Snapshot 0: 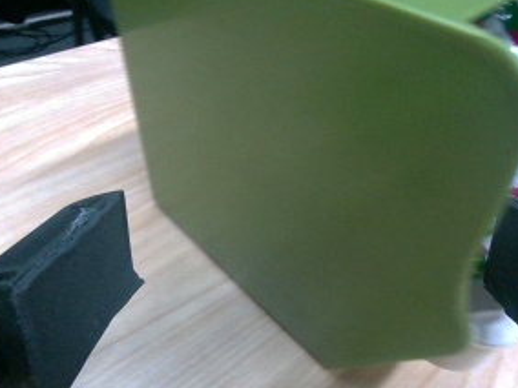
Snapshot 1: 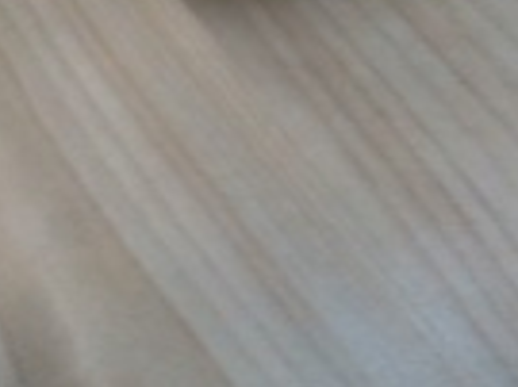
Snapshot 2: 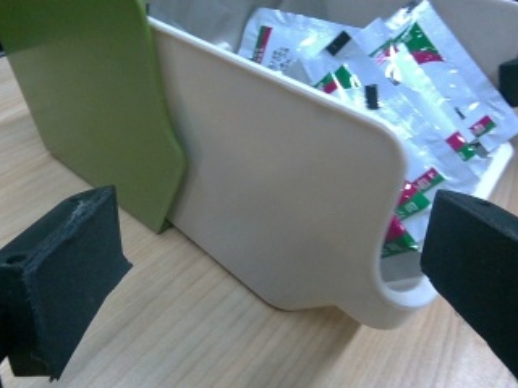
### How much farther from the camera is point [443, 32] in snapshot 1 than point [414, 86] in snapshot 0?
8.2 cm

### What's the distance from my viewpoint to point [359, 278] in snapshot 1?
~12.0 cm

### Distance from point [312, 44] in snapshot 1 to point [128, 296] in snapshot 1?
~5.8 cm

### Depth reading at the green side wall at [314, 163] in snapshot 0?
~9.8 cm

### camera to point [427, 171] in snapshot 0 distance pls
~7.4 cm

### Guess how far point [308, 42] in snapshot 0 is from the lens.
~8.3 cm

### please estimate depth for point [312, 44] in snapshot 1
~14.8 cm

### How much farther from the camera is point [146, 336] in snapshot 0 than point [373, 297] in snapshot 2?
4.1 cm

